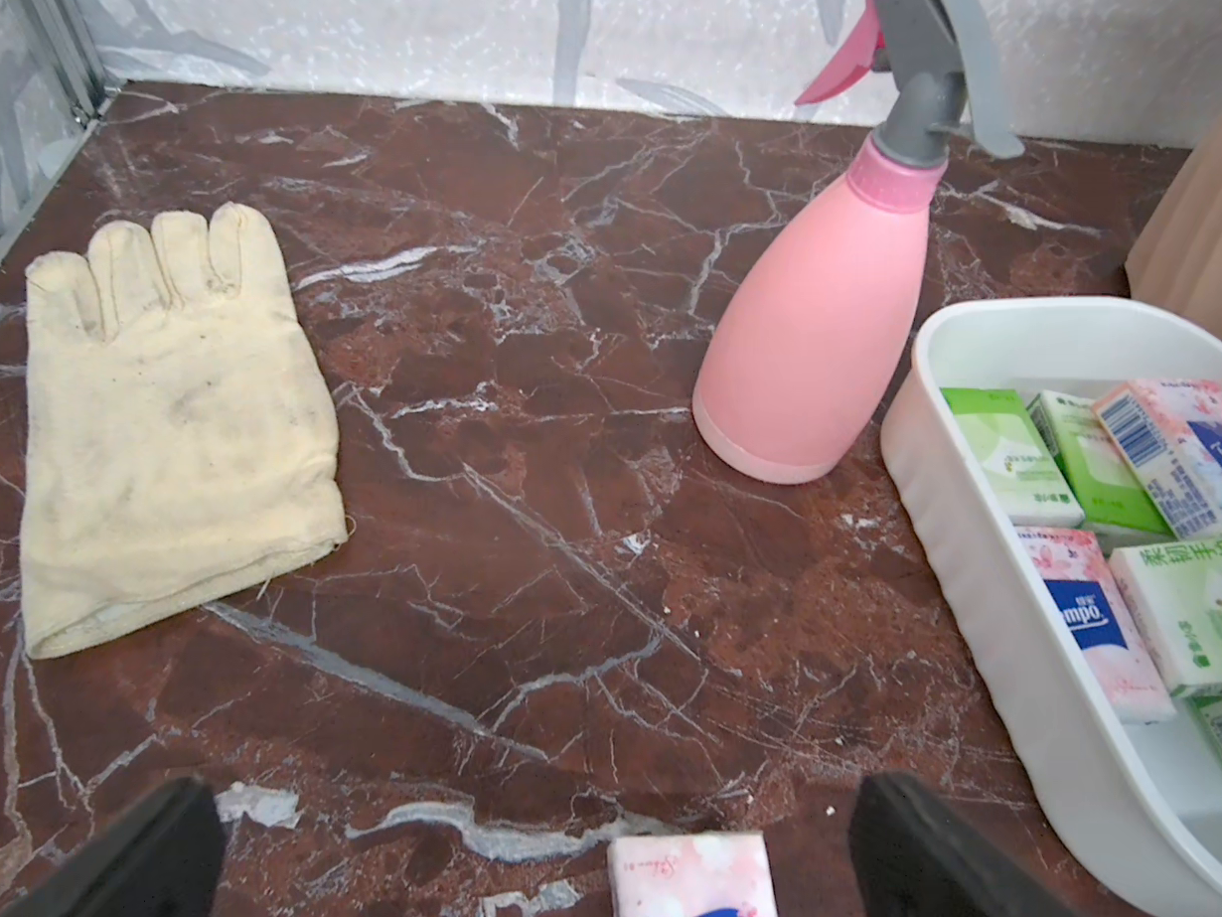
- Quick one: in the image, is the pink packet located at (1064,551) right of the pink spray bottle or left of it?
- right
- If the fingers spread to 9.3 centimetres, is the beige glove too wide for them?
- yep
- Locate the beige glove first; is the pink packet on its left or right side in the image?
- right
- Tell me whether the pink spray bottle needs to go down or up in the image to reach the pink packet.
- down
